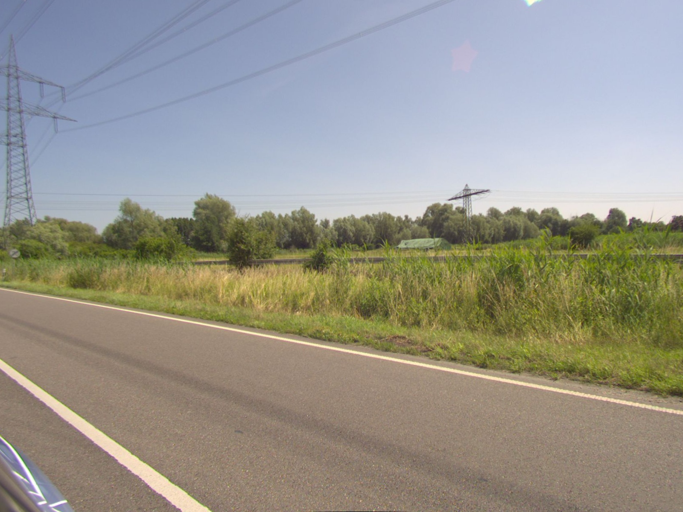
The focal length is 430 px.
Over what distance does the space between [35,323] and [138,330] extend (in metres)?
3.48

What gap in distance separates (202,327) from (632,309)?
835 centimetres

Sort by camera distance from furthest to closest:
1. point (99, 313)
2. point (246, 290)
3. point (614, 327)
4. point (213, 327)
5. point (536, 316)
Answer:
point (246, 290), point (99, 313), point (213, 327), point (536, 316), point (614, 327)

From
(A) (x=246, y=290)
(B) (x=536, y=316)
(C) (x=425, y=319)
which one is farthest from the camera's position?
(A) (x=246, y=290)

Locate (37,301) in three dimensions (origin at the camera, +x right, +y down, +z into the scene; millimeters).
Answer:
(-11786, 1740, 17149)

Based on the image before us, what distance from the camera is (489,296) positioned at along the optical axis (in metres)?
8.89

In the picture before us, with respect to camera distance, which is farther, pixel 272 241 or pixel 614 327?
pixel 272 241

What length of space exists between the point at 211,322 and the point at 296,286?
300 cm

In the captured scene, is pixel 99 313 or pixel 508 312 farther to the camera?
pixel 99 313

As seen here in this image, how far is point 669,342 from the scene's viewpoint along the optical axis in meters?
5.98

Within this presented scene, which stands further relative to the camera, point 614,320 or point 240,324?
point 240,324

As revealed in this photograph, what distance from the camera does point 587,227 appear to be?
72023 mm

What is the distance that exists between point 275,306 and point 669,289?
9.36 meters

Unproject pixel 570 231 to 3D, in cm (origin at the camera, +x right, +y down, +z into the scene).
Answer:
(4066, -431, 7363)

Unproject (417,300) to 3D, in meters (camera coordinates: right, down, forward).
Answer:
(1.72, 0.97, 9.53)

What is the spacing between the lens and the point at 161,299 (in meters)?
16.3

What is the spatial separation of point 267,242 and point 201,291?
1346 centimetres

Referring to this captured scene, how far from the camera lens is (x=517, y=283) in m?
8.62

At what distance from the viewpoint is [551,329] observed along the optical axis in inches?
287

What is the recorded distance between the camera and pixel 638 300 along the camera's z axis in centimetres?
674

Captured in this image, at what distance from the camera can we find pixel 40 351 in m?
7.31

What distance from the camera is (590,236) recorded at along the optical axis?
7136 cm

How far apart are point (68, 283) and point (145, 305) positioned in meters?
14.5
